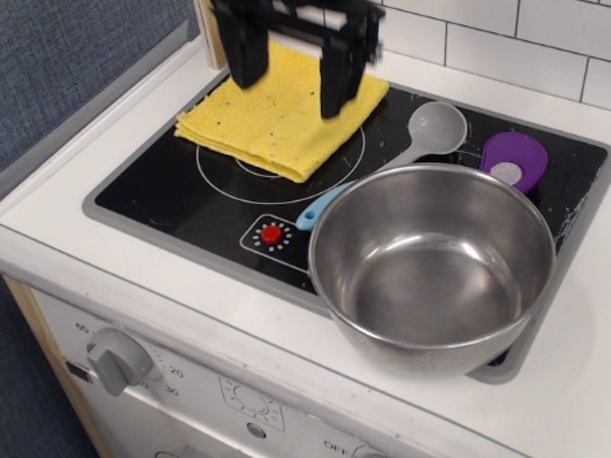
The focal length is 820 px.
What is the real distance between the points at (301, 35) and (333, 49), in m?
0.027
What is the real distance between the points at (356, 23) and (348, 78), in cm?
2.8
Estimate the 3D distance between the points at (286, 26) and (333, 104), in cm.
4.7
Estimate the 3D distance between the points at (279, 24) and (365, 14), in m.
0.054
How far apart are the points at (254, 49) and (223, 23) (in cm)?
2.7
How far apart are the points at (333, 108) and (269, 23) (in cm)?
5.6
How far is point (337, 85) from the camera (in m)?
0.422
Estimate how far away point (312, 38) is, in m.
0.424
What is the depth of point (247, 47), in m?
0.450
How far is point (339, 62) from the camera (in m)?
0.413
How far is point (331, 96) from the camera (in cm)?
42.9
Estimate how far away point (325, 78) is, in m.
0.423
